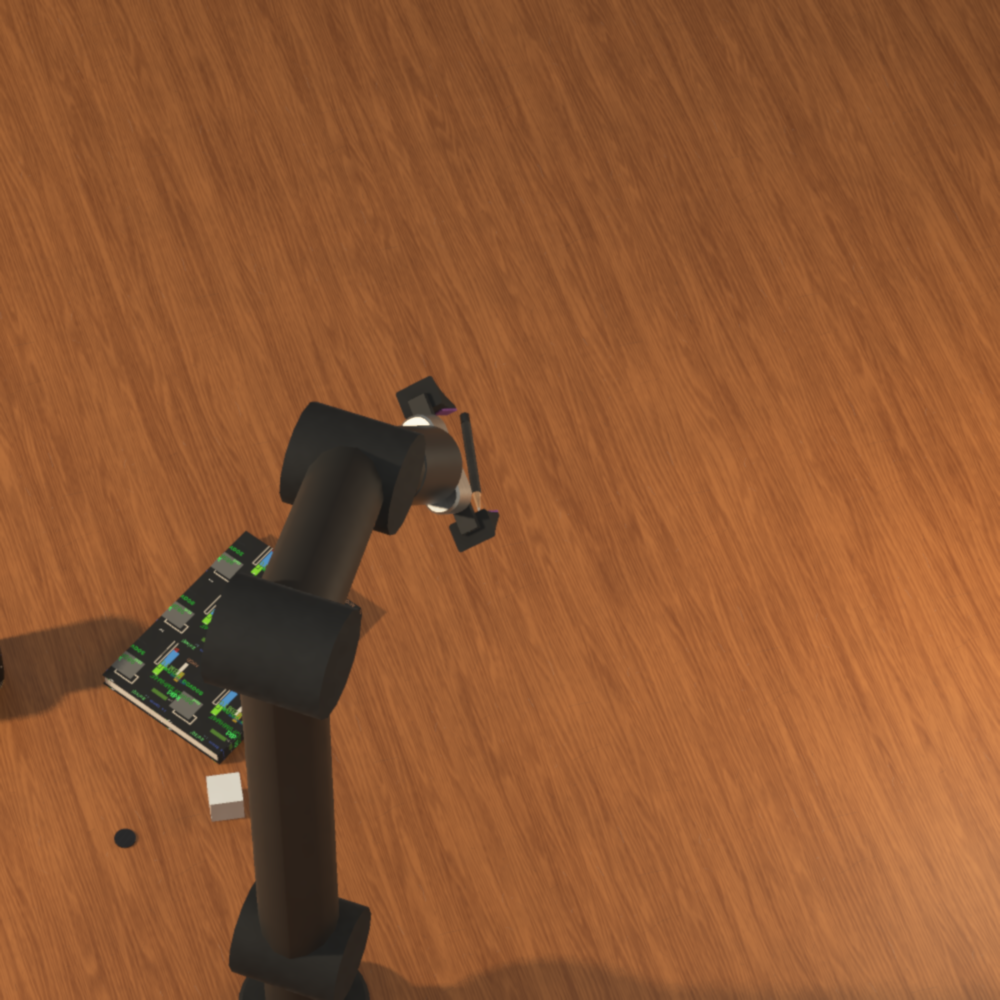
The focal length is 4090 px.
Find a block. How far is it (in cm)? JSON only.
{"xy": [225, 796], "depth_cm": 390.6}
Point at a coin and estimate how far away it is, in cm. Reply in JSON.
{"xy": [124, 838], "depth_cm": 391.2}
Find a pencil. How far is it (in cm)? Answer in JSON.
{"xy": [471, 457], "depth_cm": 378.4}
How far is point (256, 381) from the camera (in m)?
4.228
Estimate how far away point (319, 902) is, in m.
3.563
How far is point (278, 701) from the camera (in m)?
3.252
